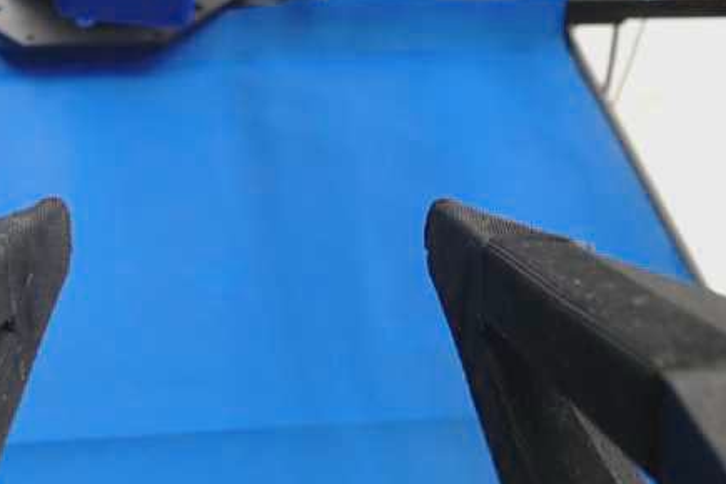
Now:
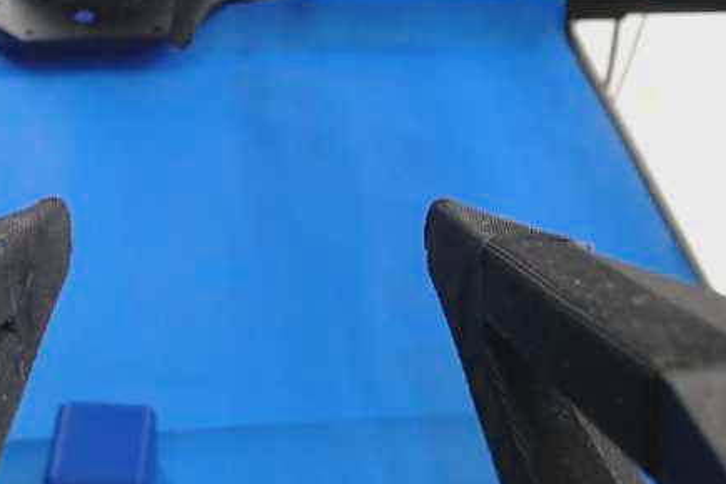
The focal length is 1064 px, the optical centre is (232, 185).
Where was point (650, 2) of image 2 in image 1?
[649, 7]
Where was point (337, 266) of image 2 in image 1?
[337, 269]
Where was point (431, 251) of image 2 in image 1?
on the gripper
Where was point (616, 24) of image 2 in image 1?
[615, 29]
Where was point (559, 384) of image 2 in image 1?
on the gripper
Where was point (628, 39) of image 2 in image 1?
[627, 44]
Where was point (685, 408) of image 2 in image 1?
on the gripper
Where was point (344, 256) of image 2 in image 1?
[343, 259]
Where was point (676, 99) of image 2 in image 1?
[675, 103]
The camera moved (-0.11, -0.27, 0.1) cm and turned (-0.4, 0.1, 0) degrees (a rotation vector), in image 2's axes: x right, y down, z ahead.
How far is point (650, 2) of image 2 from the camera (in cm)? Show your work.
In image 1: (649, 7)
Lens distortion: small
Without the rotation = (649, 7) rotated by (0.4, -0.1, 0) degrees = (647, -1)
Disparity in x = 647 − 650 = -3 px, too small to triangulate
Estimated depth ≈ 75.0 cm
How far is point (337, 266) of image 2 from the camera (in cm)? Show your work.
In image 1: (337, 269)
Lens distortion: small
Without the rotation = (337, 269) rotated by (0.4, -0.1, 0) degrees = (335, 262)
Disparity in y = 262 − 266 = -4 px, too small to triangulate
Estimated depth ≈ 56.2 cm
